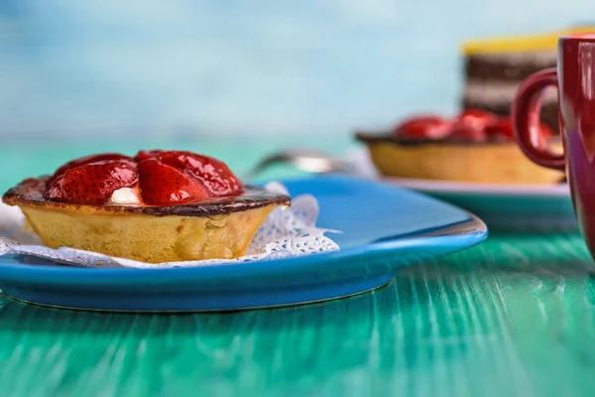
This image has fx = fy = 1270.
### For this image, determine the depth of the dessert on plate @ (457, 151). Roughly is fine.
Somewhere near 0.61 meters.

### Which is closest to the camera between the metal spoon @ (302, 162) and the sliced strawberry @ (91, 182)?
The sliced strawberry is closer.

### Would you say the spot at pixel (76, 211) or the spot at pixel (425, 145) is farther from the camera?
My answer is the spot at pixel (425, 145).

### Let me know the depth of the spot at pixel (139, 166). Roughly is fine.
0.44 meters from the camera.

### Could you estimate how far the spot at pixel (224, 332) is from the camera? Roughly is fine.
0.38 meters or so.

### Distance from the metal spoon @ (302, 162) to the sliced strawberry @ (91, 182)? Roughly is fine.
The distance is about 0.31 meters.

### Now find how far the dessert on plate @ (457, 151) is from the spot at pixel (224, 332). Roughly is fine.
Looks like 0.25 meters.

